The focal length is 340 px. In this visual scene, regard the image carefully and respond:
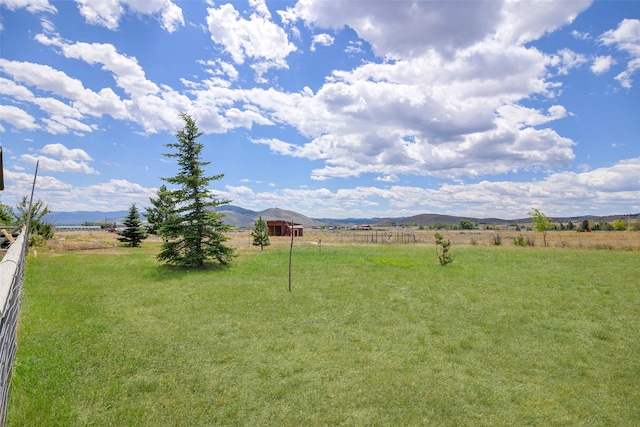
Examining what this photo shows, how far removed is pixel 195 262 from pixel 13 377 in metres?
14.1

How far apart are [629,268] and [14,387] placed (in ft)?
87.9

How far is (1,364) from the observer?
3.86 m

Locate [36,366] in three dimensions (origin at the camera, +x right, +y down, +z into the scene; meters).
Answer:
(-5.19, 2.80, 6.25)

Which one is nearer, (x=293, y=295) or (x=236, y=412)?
(x=236, y=412)

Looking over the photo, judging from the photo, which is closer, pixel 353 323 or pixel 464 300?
pixel 353 323

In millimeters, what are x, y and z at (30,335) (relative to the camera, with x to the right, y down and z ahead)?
(-6576, 2771, 7754)

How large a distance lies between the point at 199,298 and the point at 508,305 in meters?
11.1

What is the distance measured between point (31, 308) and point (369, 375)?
391 inches

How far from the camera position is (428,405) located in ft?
18.5

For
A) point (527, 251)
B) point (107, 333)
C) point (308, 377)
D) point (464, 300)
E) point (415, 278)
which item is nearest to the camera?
point (308, 377)

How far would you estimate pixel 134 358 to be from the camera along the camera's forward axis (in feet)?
23.1

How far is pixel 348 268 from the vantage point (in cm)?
1995

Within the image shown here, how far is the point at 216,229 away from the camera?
66.9 ft

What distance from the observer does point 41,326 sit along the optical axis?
8469mm

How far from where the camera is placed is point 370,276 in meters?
17.4

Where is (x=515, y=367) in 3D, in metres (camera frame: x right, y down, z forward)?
(4.11, 3.24, 7.18)

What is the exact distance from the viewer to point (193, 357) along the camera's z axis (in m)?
7.27

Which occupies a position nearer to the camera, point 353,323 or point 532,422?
point 532,422

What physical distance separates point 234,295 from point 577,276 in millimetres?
17061

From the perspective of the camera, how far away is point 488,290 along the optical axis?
1434 centimetres

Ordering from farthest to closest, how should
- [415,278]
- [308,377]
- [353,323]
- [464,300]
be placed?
[415,278]
[464,300]
[353,323]
[308,377]

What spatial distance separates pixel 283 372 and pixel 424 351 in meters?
3.37
